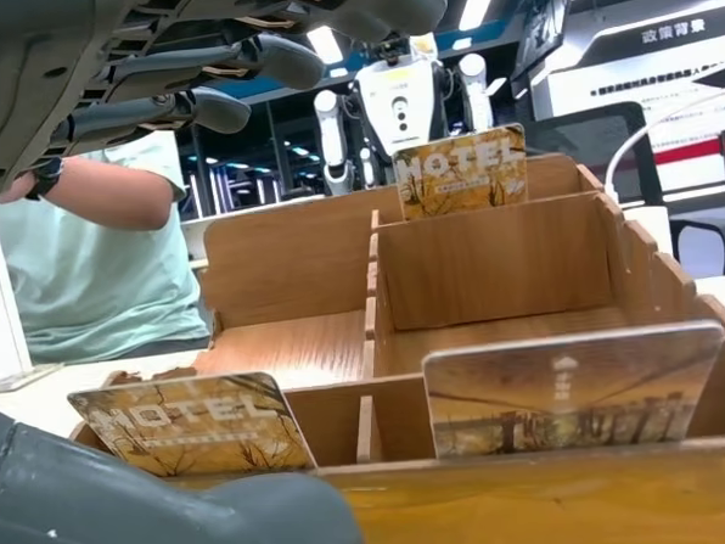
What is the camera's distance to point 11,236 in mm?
910

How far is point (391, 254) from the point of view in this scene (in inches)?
9.76

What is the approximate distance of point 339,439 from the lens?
0.527 feet

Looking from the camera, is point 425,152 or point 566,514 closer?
point 566,514

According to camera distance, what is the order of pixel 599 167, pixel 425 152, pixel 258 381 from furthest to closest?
pixel 599 167 → pixel 425 152 → pixel 258 381

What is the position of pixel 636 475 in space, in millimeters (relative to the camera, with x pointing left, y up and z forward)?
(-60, -45, 123)

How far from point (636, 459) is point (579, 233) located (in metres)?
0.136

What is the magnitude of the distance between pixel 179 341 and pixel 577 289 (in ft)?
2.848

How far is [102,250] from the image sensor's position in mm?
925

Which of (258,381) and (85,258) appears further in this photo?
(85,258)

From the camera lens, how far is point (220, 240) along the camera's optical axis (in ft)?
0.944

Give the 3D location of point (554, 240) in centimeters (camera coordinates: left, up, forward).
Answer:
(-8.3, 1.4, 24.2)

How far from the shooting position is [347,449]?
16.1 cm

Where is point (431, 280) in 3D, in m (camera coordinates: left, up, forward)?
(-0.031, -0.004, 0.250)

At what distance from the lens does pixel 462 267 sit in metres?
0.248

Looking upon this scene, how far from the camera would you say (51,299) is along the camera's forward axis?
2.978 feet

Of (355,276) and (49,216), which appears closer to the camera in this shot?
(355,276)

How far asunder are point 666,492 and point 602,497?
0.50 inches

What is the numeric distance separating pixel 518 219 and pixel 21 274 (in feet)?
3.179

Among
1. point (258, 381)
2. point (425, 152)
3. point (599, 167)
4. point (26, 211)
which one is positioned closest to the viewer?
point (258, 381)

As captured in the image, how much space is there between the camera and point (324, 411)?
15.9 cm

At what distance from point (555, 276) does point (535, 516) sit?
0.139m

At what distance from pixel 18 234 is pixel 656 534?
1061mm
